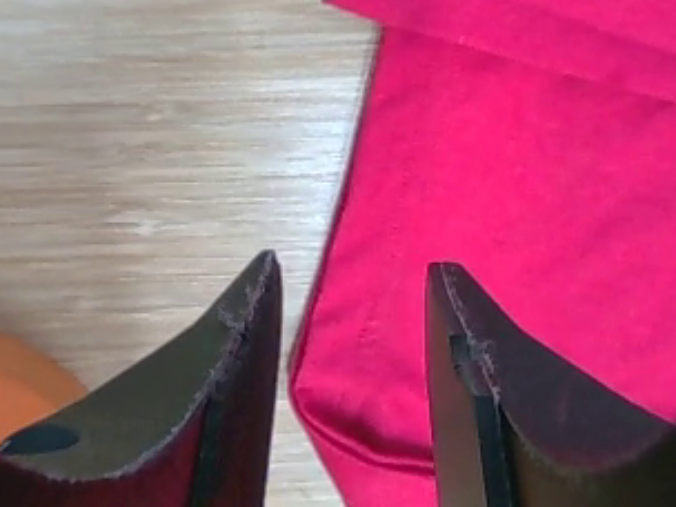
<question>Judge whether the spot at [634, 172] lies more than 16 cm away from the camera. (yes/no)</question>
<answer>Yes</answer>
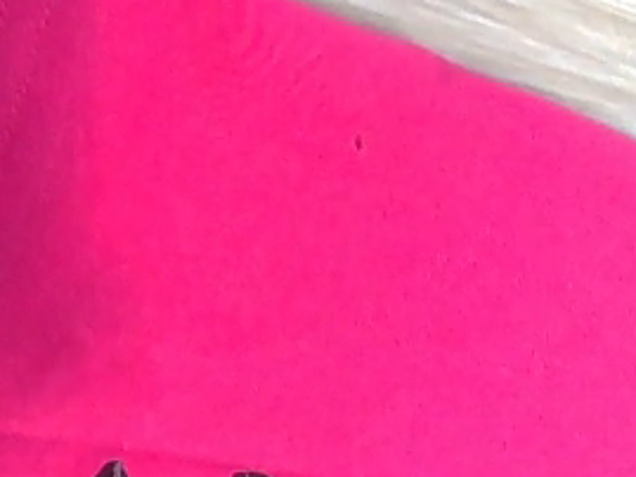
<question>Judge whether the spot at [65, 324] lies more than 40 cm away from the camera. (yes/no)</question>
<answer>No</answer>
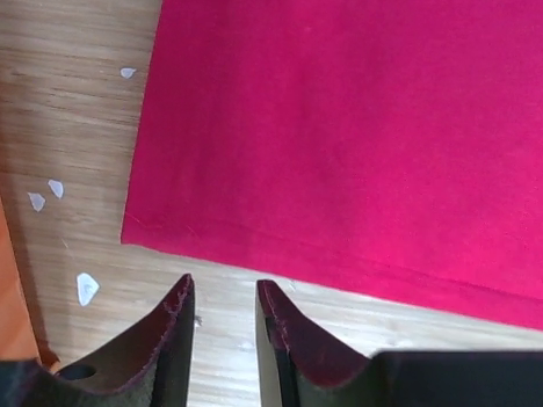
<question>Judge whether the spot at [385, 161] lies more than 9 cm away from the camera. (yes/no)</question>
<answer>Yes</answer>
